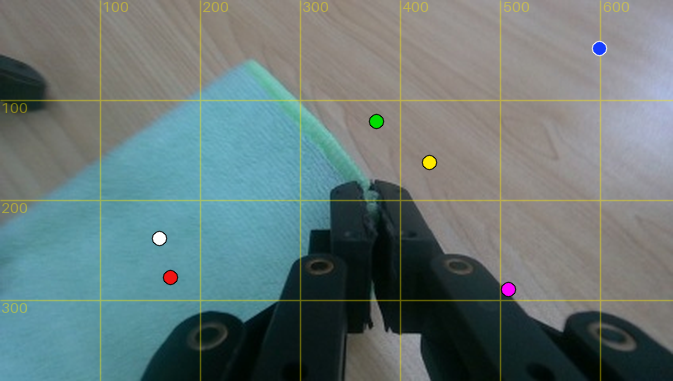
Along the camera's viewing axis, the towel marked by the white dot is 128 mm out.
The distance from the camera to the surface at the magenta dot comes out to 132 mm.
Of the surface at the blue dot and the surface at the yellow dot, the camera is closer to the surface at the yellow dot.
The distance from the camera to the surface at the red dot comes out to 119 mm.
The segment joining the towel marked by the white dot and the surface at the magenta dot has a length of 133 mm.
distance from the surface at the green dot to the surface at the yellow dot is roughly 32 mm
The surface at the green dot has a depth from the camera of 165 mm.
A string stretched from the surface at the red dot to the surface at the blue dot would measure 231 mm.
